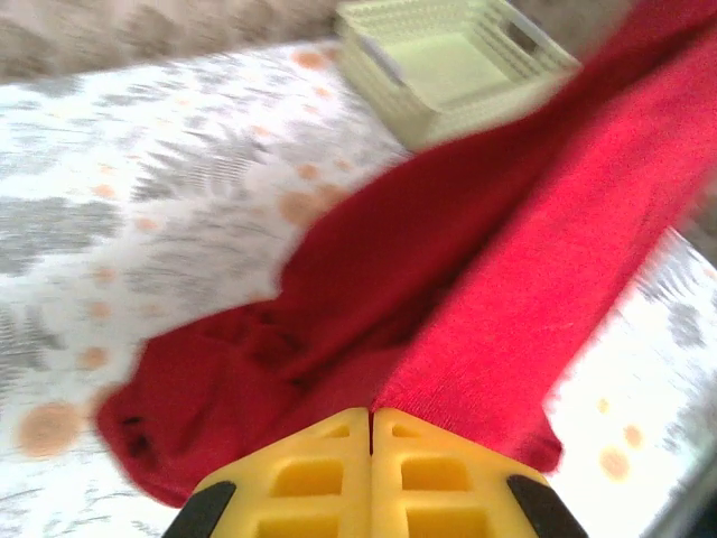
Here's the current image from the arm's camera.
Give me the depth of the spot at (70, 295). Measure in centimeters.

37.1 centimeters

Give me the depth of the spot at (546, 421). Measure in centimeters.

38.8 centimeters

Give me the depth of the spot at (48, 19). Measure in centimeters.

46.3 centimeters

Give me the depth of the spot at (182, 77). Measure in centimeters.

53.4 centimeters

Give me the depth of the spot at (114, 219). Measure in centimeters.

41.7 centimeters

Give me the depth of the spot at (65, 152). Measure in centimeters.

44.2 centimeters

